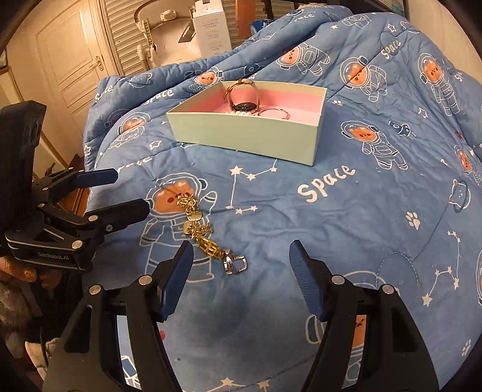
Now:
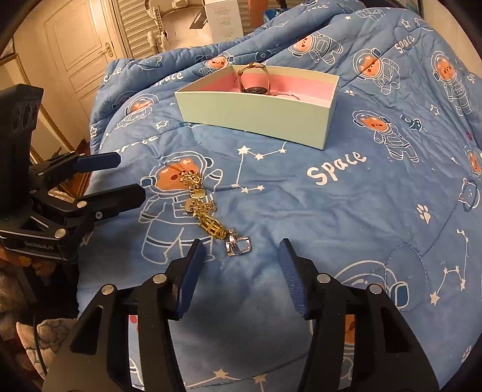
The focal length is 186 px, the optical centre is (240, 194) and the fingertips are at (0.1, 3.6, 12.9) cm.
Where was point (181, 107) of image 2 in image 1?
[173, 127]
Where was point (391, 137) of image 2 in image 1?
[380, 147]
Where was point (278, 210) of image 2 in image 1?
[272, 229]
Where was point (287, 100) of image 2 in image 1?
[276, 120]
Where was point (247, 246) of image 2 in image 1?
[244, 265]
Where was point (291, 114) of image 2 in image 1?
[281, 133]
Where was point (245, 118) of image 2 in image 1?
[236, 139]
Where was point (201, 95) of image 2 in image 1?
[192, 116]
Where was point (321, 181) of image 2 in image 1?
[311, 198]
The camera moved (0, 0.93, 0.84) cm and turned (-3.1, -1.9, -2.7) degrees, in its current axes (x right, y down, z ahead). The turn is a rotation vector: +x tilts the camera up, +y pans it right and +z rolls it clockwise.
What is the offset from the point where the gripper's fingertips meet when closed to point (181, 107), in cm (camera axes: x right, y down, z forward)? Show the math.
Match in image 1: (173, 127)
Lens distortion: too large to triangulate
Depth ≈ 22.8 cm
Right of the camera ≈ -8.2 cm
Down from the camera ≈ -12.1 cm
Offset = (right, down, depth) − fingertips = (-8.2, -12.1, 22.8) − (0.1, 3.6, 12.9) = (-8.3, -15.7, 9.9) cm
If I closed now, would that point be between the fingertips? no
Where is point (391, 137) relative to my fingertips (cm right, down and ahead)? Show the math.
Match in image 1: (380, 147)
Lens distortion: too large to triangulate
Depth ≈ 17.5 cm
Right of the camera ≈ 19.9 cm
Down from the camera ≈ -7.4 cm
Offset = (right, down, depth) − fingertips = (19.9, -7.4, 17.5) − (0.1, 3.6, 12.9) = (19.8, -11.0, 4.6) cm
If I closed now, would that point be between the fingertips? no
